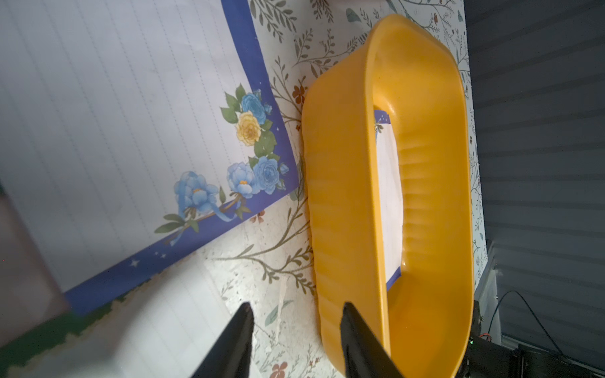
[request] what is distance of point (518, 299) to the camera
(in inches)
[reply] Estimated at 23.7 in.
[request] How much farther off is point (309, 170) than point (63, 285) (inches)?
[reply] That's about 2.9 in.
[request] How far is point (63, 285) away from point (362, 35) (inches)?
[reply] It comes to 10.3 in.
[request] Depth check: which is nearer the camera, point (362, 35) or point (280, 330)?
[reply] Closer: point (280, 330)
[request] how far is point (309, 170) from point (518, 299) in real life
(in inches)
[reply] 30.1 in
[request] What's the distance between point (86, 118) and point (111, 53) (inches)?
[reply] Somewhere around 1.1 in.
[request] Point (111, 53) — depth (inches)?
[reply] It's about 3.6 in away.
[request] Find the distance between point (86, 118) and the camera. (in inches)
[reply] The depth is 3.4 in.
